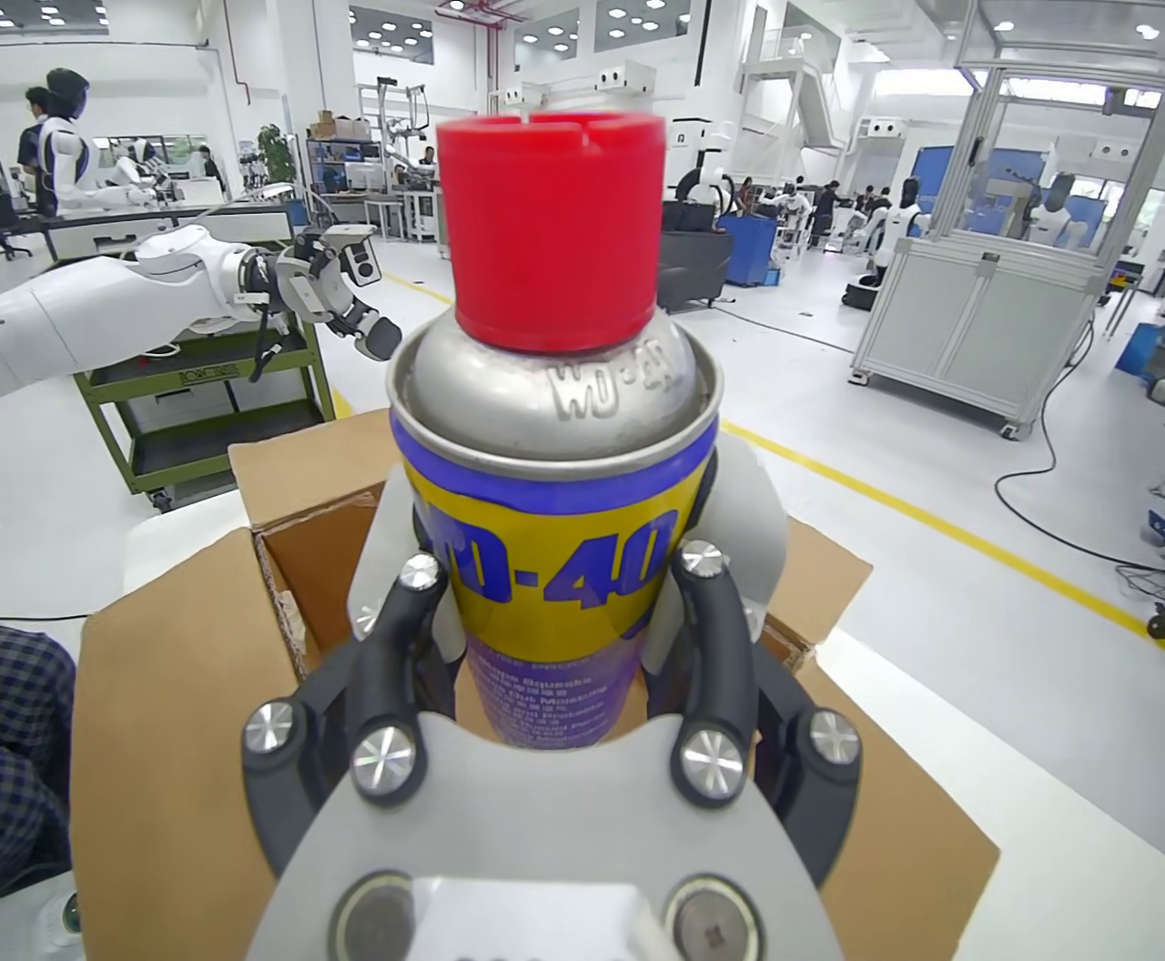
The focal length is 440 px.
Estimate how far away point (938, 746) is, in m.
0.342
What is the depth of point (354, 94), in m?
5.030
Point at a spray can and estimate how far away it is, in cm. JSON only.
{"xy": [556, 411], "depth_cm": 6.9}
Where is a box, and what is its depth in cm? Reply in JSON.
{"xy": [176, 879], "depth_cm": 15.7}
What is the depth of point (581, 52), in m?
5.449
